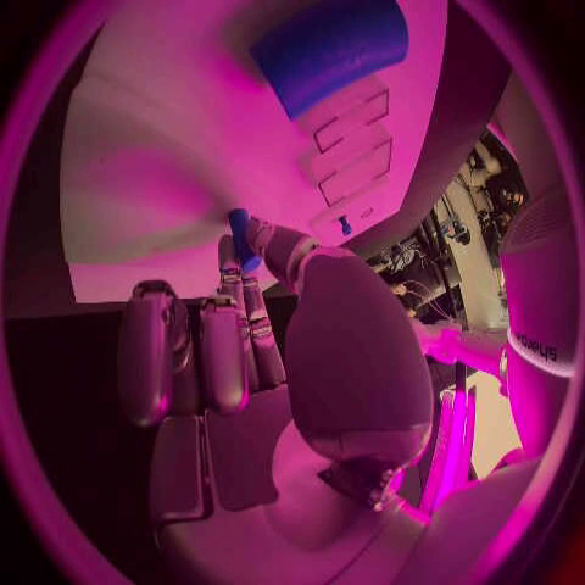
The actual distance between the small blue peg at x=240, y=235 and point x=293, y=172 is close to six centimetres.
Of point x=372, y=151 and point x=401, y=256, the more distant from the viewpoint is point x=401, y=256.
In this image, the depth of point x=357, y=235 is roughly thirty-four centimetres.
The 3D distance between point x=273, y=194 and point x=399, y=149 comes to fourteen centimetres.
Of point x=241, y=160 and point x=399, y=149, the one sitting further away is point x=399, y=149.
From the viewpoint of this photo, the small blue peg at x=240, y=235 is twelve centimetres away.
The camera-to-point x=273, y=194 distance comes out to fourteen centimetres.
